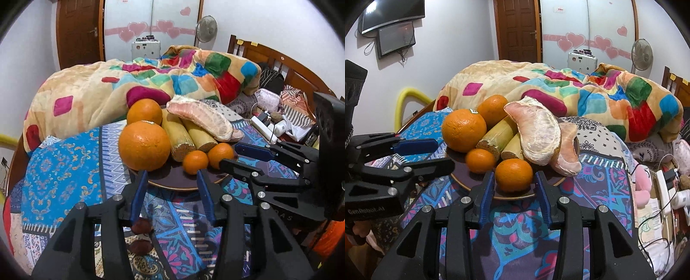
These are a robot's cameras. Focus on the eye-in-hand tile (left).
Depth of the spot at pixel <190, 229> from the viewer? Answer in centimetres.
12.5 cm.
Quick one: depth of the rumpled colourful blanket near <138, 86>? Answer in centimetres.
39.9 cm.
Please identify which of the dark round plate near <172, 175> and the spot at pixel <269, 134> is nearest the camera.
The dark round plate near <172, 175>.
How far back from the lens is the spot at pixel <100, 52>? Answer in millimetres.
1337 mm.
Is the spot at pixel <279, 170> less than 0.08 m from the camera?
No.
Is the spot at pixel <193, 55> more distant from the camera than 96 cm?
No.
